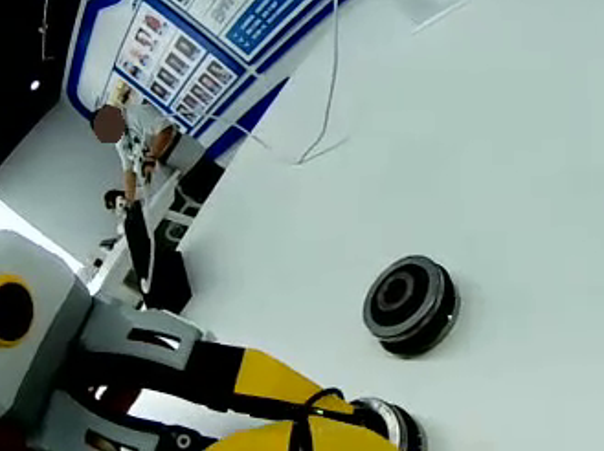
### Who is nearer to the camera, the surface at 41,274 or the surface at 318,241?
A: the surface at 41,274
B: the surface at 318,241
A

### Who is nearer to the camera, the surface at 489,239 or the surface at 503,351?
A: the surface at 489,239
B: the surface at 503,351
B

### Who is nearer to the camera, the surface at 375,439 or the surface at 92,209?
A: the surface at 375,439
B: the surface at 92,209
A

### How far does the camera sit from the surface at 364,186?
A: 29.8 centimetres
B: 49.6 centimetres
A

